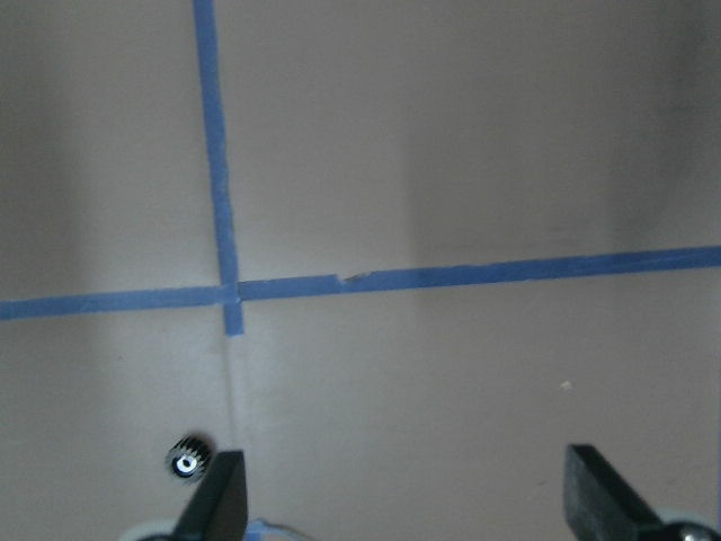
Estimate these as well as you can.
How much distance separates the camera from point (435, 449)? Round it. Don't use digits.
twenty-seven centimetres
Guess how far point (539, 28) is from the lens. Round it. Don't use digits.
twenty-four centimetres
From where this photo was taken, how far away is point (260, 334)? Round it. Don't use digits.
twenty-seven centimetres
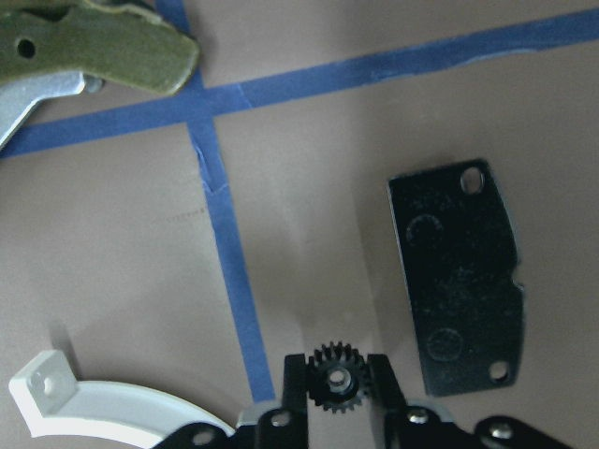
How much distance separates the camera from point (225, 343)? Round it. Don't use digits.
eighteen centimetres
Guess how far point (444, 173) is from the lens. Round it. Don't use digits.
fifteen centimetres
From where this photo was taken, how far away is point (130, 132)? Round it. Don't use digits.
sixteen centimetres
